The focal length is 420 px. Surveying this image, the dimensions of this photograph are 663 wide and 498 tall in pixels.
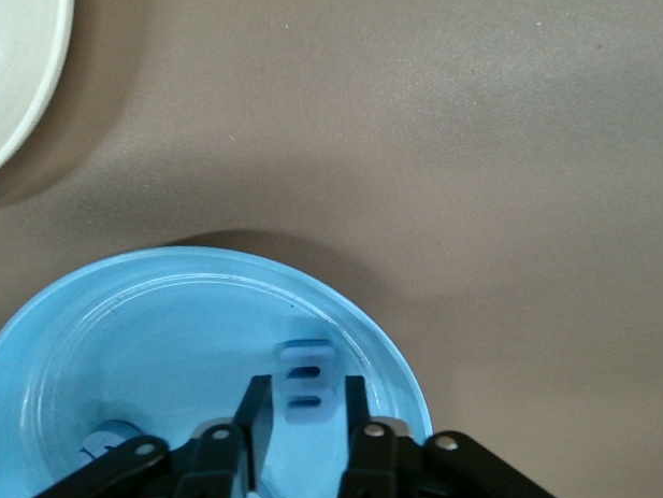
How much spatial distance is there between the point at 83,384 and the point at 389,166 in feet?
0.56

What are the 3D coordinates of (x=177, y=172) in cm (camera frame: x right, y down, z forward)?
(-6.4, -3.2, 17.4)

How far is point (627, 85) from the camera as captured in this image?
0.542 feet

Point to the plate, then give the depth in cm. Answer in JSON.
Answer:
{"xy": [150, 343], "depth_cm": 18.8}

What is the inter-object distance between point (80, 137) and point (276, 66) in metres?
0.09

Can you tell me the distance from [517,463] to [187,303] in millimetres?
182

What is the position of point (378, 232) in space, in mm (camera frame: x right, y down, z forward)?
(21, -7, 180)

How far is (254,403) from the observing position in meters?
0.14

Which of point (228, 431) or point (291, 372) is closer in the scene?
point (228, 431)

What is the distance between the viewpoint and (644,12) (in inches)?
6.24

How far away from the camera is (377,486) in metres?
0.09

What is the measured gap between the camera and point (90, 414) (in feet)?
0.64

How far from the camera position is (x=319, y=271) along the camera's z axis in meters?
0.18

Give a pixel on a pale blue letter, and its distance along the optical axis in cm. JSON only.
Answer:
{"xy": [307, 366], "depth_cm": 18.5}

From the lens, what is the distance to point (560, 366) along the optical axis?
19.7 centimetres

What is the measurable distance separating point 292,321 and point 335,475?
8.5cm

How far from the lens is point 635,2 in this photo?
0.16 meters

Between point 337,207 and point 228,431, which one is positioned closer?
point 228,431

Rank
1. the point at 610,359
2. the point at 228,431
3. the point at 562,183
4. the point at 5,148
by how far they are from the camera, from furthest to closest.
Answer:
the point at 610,359, the point at 562,183, the point at 5,148, the point at 228,431
